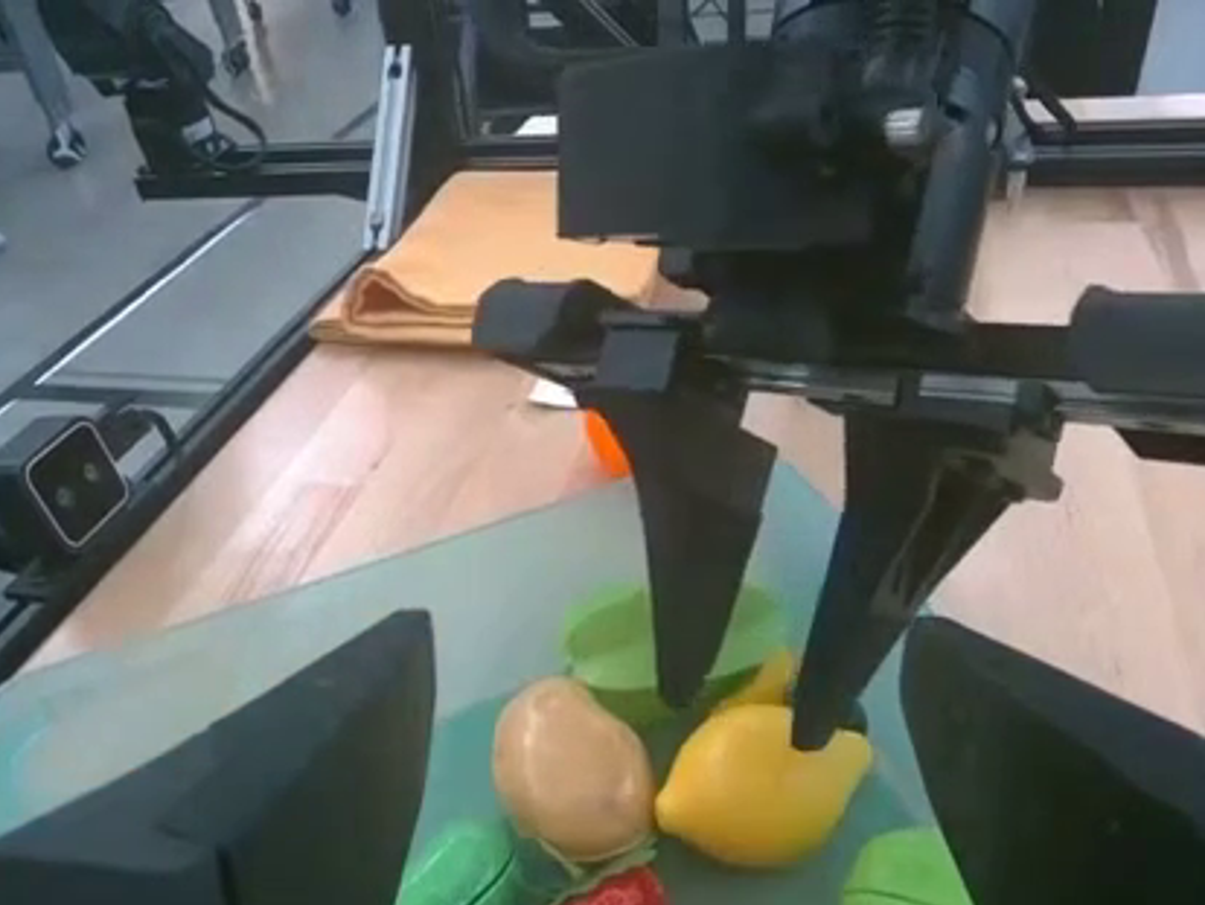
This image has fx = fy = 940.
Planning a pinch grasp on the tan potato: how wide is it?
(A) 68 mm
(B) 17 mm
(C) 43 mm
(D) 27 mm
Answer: C
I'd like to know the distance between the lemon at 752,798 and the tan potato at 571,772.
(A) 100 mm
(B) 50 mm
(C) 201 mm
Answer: B
